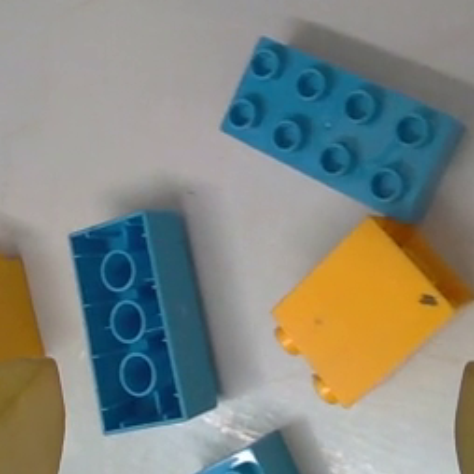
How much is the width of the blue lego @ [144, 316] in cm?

Maybe 3.6 cm.

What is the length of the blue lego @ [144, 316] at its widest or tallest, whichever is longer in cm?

Approximately 6.3 cm.

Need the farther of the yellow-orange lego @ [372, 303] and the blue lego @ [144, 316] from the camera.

The blue lego is the farther one.

